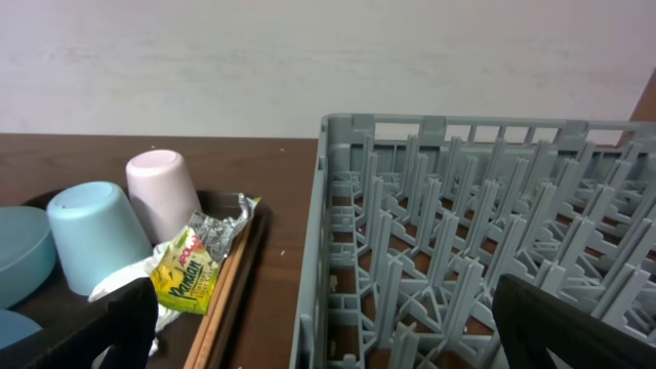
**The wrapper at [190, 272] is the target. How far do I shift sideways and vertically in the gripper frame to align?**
4.9 inches left; 5.0 inches down

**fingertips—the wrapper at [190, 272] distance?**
Around 9.6 inches

